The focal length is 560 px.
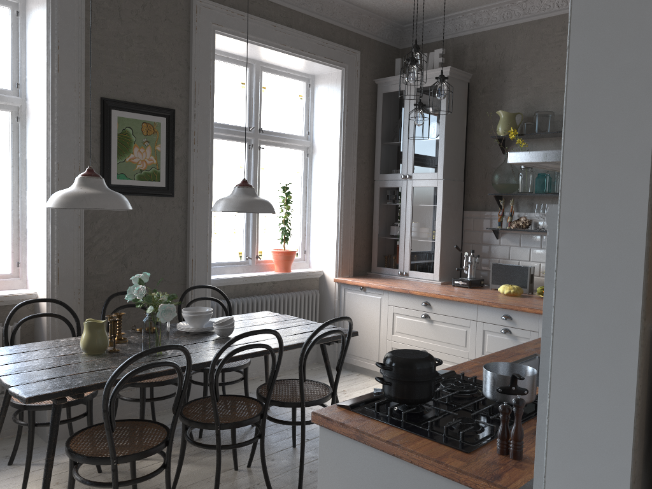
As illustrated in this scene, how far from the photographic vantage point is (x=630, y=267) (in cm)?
108

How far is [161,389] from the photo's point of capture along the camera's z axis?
4.03m

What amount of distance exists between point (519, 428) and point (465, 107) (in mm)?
4110

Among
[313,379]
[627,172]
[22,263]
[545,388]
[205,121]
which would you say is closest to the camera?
[627,172]

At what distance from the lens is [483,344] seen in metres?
4.22

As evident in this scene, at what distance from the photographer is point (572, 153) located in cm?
115

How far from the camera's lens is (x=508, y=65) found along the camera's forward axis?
495 cm

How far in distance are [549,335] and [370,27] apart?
4727 mm

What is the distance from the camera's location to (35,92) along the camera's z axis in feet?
11.5

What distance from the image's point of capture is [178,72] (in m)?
3.99

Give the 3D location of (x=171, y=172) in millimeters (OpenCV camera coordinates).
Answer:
(-1263, -506, 3985)

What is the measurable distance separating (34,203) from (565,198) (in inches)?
135

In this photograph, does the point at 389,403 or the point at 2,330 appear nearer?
the point at 389,403

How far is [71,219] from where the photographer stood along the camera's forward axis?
350 cm

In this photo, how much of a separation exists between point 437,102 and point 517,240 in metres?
1.41

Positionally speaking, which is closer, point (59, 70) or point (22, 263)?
point (59, 70)

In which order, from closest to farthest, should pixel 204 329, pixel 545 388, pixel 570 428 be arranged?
pixel 570 428 → pixel 545 388 → pixel 204 329

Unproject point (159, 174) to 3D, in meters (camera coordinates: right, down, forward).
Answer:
(-1.33, -0.49, 3.93)

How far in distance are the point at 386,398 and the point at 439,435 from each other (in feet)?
1.04

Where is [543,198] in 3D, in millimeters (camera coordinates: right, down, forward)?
(1629, -384, 4757)

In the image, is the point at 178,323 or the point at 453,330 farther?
the point at 453,330

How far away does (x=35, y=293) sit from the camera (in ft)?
11.7

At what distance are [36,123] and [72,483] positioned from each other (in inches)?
86.3
